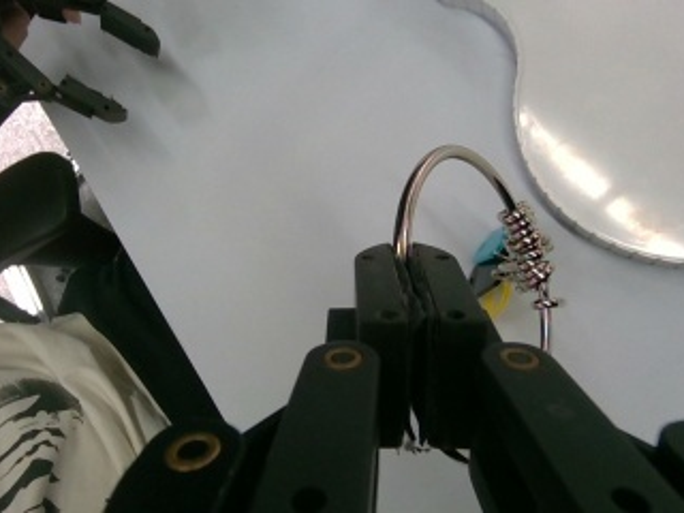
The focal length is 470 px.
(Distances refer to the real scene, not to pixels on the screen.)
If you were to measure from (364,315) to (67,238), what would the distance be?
1.851 feet

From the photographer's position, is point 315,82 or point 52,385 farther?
point 52,385

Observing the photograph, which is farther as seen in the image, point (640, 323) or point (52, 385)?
point (52, 385)

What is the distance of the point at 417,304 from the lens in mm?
92

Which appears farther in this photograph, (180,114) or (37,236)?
(37,236)

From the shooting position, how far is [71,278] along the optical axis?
1.781ft

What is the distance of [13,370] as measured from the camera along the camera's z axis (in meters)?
0.439

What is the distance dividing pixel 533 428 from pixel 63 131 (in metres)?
0.456

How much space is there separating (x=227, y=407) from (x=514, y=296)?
199mm

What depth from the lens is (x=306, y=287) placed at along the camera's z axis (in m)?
0.298

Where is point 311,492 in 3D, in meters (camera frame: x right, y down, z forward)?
(-0.003, 0.025, 0.049)

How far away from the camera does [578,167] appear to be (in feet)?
0.744

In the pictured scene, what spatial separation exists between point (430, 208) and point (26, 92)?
25.6cm

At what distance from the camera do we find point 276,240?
310 mm

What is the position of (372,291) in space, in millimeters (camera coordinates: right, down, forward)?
(6, 7, 90)

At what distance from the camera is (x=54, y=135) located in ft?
4.515

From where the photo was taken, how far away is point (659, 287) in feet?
0.717

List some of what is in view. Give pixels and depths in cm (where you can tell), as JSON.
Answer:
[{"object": "glossy white base plate", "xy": [680, 118], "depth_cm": 21.1}, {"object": "metal ring", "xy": [445, 187]}]
